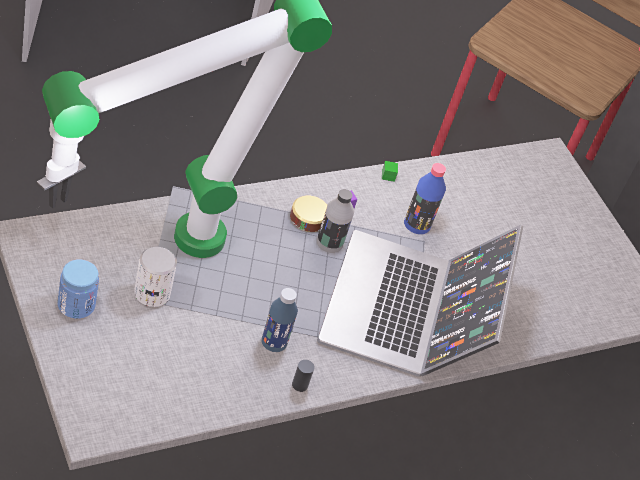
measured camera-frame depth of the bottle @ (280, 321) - 8.9 ft
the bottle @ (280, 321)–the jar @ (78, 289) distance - 1.3 ft
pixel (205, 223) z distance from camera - 9.3 ft
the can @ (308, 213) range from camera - 9.8 ft
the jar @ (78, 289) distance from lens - 8.7 ft
